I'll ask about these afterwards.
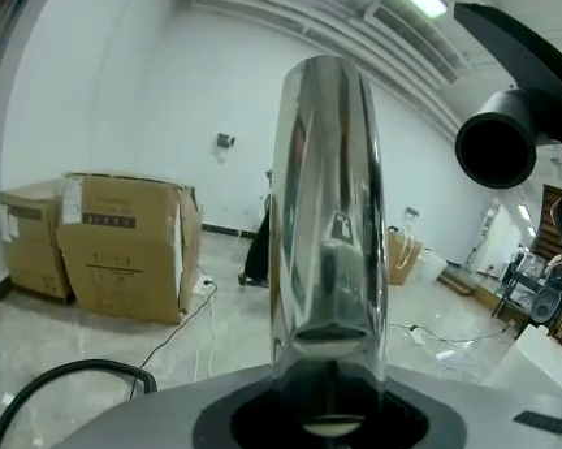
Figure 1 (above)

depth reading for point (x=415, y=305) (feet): 5.5
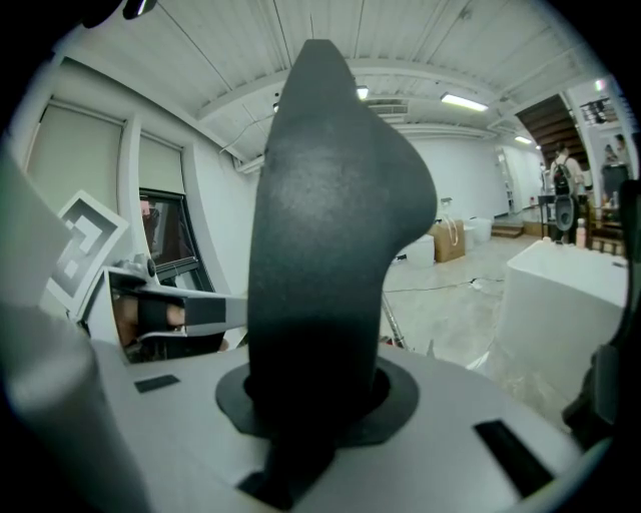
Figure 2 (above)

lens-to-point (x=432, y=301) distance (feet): 4.4
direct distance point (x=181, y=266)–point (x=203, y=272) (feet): 0.9
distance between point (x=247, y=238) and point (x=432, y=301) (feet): 8.5
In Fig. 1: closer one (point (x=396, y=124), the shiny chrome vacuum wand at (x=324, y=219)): shiny chrome vacuum wand at (x=324, y=219)
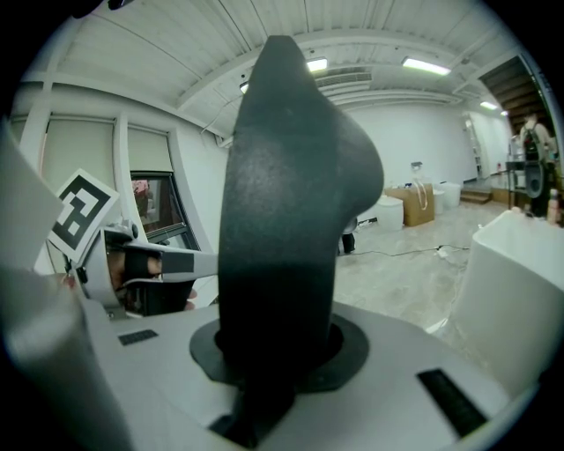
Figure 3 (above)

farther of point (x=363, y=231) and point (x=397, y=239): point (x=363, y=231)
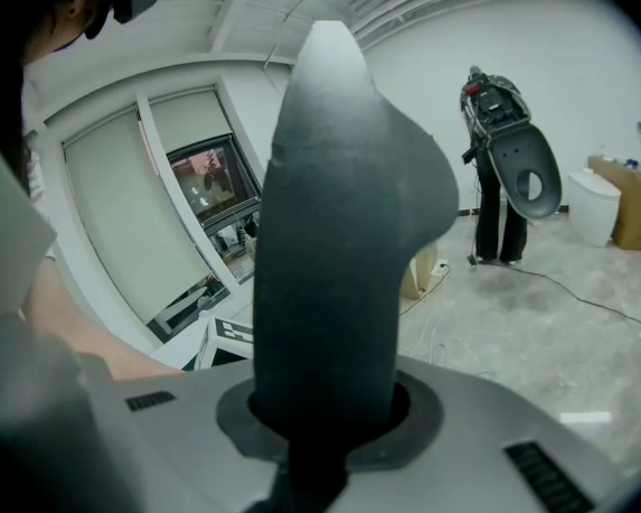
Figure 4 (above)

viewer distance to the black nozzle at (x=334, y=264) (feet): 0.2
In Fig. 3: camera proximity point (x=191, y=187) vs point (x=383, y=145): point (x=191, y=187)
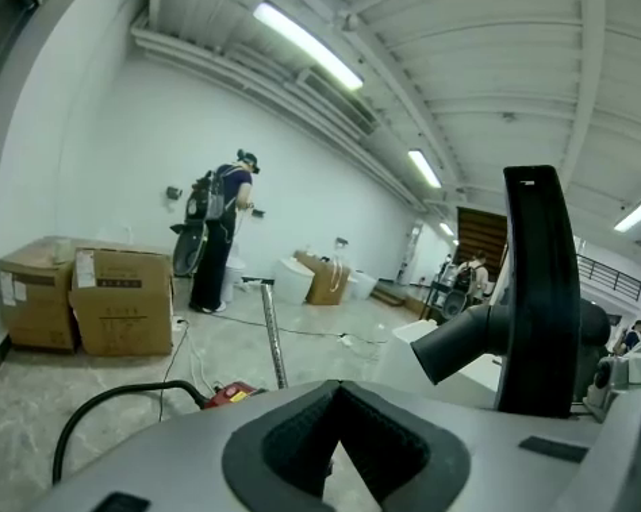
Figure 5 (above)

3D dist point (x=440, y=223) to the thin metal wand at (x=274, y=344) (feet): 21.5
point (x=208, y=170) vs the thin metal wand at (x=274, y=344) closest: thin metal wand at (x=274, y=344)
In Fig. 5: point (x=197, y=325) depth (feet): 5.1
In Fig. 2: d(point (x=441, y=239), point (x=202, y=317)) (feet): 9.2
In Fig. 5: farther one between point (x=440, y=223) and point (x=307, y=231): point (x=440, y=223)
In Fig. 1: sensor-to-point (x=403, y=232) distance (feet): 6.9
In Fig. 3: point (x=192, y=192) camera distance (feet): 5.1
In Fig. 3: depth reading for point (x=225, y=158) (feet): 8.0
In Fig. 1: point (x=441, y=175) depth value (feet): 8.8
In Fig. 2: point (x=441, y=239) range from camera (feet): 6.7
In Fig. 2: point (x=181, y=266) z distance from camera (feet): 4.0
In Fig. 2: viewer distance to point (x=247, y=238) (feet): 7.2
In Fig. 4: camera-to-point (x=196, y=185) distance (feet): 4.6
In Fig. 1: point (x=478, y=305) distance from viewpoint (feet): 6.8
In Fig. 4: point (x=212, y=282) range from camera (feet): 4.8
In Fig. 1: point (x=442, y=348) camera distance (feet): 3.3
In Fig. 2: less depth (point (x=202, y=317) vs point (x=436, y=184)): point (x=202, y=317)
